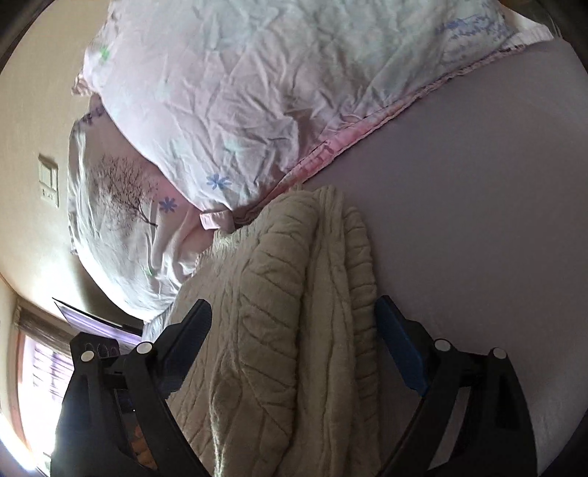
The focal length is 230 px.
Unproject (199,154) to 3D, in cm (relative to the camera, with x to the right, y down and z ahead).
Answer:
(-8.4, -7.6, 18.1)

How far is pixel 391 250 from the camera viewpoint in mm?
129

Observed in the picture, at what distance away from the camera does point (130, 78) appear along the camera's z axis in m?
0.121

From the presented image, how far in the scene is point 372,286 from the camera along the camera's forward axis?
12.1 centimetres

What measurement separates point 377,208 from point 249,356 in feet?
0.400

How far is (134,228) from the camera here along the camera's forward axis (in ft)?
0.928

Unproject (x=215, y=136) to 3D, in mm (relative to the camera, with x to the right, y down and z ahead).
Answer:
(-63, -84, 165)

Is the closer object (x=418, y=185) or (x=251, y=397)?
(x=251, y=397)

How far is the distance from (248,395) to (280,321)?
39mm

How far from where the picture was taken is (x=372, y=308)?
11.5 cm

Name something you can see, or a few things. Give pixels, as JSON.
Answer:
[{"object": "wall switch", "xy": [49, 180]}]

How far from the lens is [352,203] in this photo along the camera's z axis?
16.8cm

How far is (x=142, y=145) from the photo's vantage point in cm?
18.6

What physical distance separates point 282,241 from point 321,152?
119mm

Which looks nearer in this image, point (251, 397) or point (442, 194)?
point (251, 397)

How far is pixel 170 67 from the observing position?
0.369 feet

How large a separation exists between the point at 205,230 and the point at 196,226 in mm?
16

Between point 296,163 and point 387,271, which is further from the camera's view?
point 296,163
